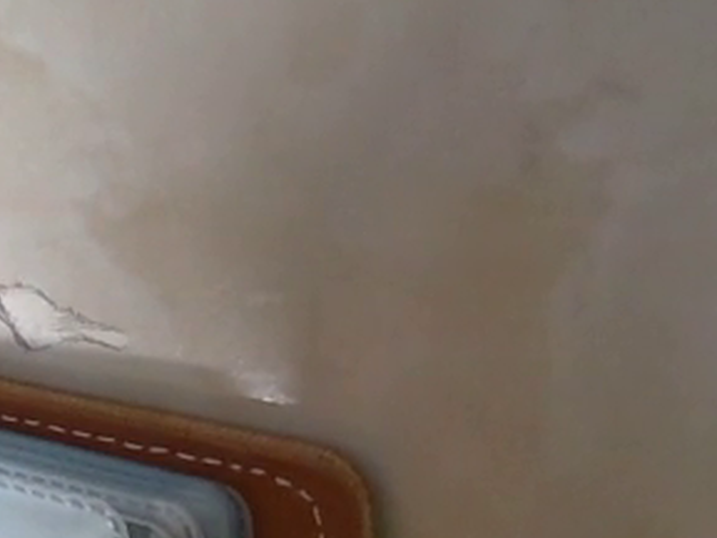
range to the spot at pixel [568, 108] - 0.070 meters
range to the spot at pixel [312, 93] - 0.077 meters
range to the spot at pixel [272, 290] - 0.085 meters
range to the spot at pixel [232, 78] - 0.080 meters
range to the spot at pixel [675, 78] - 0.067 meters
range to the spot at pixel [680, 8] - 0.065 meters
